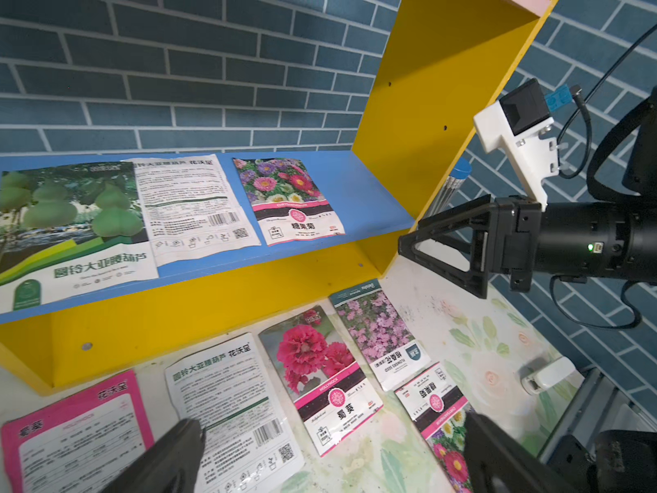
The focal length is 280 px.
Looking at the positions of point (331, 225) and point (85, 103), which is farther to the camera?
point (85, 103)

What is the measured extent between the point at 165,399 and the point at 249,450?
4.49 inches

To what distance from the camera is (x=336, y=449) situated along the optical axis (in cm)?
33.3

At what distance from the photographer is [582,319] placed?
1.854ft

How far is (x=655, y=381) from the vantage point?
1.618 feet

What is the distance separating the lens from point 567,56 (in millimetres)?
523

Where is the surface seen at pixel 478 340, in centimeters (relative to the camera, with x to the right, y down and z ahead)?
(29.0, 17.1, 51.9)

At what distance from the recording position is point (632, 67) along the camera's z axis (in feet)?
1.520

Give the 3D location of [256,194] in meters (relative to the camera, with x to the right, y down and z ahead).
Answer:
(-0.098, -0.063, 0.380)

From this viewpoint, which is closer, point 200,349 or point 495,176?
point 200,349

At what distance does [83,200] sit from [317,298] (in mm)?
323

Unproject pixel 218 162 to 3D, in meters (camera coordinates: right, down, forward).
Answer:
(-0.158, -0.111, 0.404)

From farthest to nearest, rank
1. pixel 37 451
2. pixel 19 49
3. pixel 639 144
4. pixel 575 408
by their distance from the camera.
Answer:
1. pixel 575 408
2. pixel 19 49
3. pixel 37 451
4. pixel 639 144

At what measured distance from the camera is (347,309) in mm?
473

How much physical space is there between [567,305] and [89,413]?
0.830 m

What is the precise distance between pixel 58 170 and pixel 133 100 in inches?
8.57

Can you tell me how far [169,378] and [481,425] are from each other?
0.366 m

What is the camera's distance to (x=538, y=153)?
0.218 metres

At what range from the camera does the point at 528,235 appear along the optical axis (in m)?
0.196

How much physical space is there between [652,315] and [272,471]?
684mm

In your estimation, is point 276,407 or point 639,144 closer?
point 639,144

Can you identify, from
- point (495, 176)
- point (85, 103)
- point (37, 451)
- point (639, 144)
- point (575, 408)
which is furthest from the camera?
point (495, 176)

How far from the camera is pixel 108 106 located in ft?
1.499
